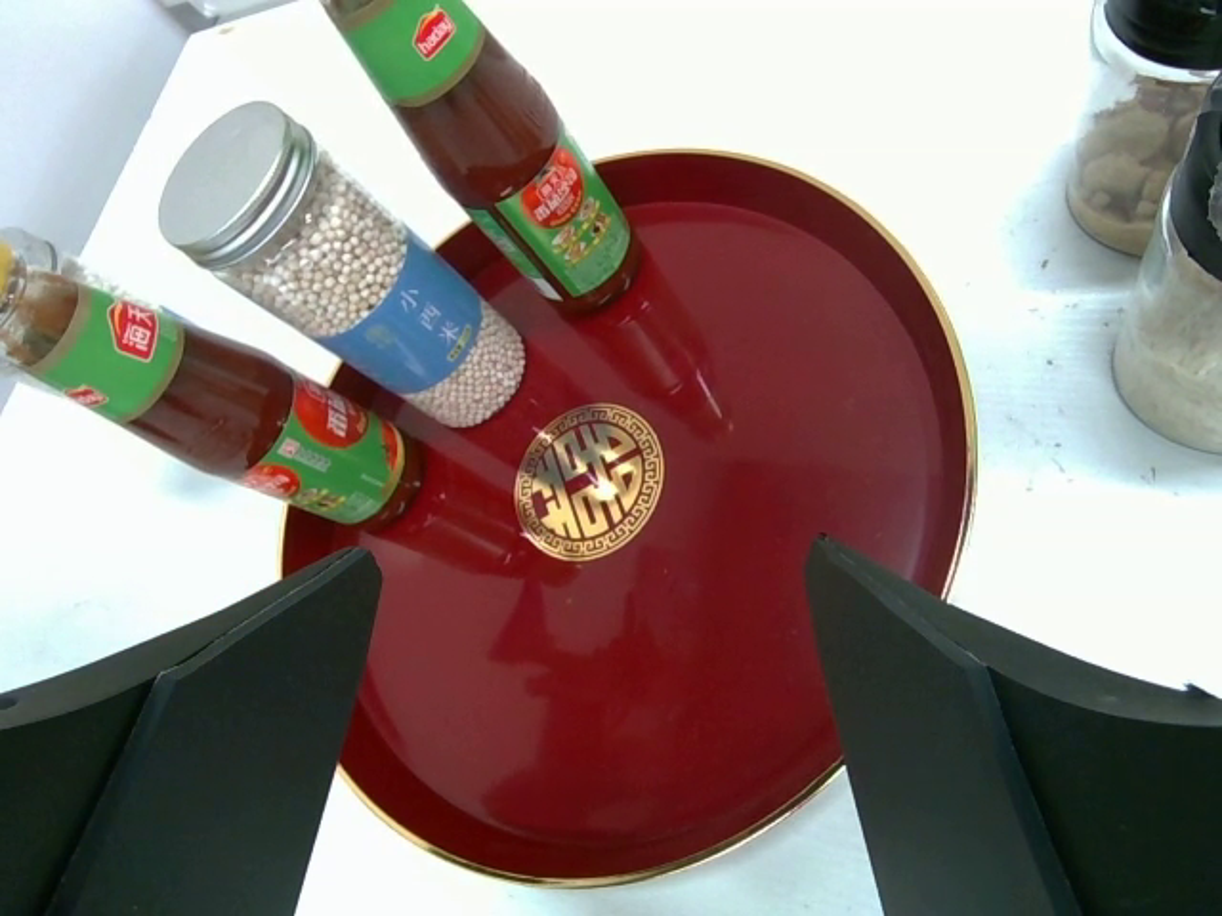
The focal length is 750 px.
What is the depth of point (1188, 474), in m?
0.23
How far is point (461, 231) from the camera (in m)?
0.37
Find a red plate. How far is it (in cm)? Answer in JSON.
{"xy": [596, 720], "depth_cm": 28.2}
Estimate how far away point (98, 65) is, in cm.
66.3
